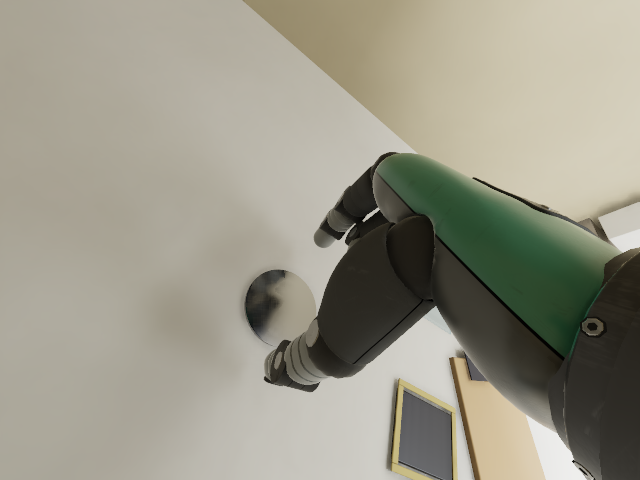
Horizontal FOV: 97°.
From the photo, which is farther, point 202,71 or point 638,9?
point 638,9

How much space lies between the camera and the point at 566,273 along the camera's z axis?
0.061 meters

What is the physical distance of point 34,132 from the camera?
20.7cm

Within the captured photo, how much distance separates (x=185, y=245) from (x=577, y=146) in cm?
97.9

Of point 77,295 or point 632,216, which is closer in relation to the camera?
point 77,295

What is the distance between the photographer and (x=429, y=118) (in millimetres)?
793

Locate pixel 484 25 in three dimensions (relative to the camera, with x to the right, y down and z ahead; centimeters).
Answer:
(36.2, -47.2, 61.9)

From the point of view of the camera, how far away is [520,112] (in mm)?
723

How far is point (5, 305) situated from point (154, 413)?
10.6cm

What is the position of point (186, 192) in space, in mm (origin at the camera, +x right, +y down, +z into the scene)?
(-120, -43, 253)

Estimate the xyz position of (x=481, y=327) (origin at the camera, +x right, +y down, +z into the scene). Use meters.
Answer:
(0.040, 0.022, 0.070)

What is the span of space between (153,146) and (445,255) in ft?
0.885

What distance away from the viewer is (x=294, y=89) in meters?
0.419

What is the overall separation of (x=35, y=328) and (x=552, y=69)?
0.955 m

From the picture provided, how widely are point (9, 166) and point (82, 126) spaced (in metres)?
0.059

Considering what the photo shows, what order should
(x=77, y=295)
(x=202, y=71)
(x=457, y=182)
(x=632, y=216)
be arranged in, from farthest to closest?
1. (x=632, y=216)
2. (x=202, y=71)
3. (x=77, y=295)
4. (x=457, y=182)

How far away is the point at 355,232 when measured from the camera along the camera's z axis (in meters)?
0.210

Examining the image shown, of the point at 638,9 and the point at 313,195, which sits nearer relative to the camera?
the point at 313,195

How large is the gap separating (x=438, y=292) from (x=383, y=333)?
1.16 inches

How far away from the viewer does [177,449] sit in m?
0.175

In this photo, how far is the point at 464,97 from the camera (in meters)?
0.732

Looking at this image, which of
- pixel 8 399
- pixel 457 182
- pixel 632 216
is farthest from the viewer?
pixel 632 216

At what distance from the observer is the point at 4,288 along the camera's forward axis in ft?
0.538
